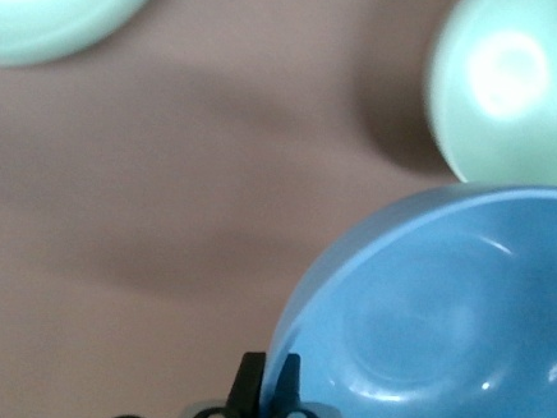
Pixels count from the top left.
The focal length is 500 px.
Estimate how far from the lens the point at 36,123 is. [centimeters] roughly 27.3 cm
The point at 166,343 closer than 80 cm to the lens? yes
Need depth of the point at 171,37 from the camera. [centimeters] roughly 26.6 cm
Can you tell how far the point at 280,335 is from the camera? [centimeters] roughly 13.1 cm
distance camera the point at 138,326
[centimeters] roughly 32.0 cm
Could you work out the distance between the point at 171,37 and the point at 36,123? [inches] roughly 3.4 in
